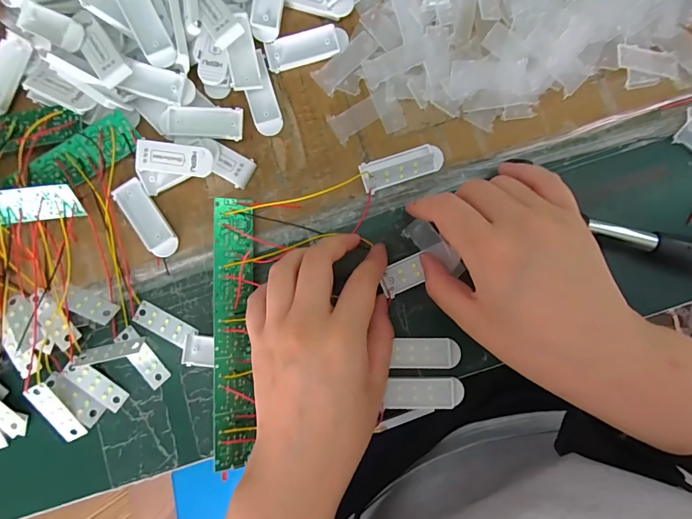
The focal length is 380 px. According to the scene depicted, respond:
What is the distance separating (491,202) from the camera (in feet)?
0.675

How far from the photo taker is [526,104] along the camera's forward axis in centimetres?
25.9

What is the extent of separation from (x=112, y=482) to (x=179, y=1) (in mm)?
325

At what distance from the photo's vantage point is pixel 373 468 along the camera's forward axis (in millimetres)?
308

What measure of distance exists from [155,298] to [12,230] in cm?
10.0

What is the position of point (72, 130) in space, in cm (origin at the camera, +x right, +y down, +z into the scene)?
(-18.4, -8.7, 25.8)

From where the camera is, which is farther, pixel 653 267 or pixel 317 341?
pixel 653 267

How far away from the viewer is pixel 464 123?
10.59 inches

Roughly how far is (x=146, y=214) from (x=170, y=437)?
155 mm

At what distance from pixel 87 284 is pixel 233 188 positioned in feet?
0.404

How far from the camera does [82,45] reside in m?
0.250

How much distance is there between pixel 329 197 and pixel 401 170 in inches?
2.09

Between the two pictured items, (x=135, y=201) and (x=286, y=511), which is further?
(x=135, y=201)

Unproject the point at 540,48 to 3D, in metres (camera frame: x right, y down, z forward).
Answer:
(0.128, -0.138, 0.252)

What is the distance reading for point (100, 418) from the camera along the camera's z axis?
0.873ft

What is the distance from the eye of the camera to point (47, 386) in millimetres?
260

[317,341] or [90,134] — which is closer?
[317,341]

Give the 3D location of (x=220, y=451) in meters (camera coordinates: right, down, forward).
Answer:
(-0.080, 0.122, 0.244)

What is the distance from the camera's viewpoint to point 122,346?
0.264 metres

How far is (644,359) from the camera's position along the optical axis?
0.174 metres

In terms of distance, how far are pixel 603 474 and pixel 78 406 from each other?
1.051 ft
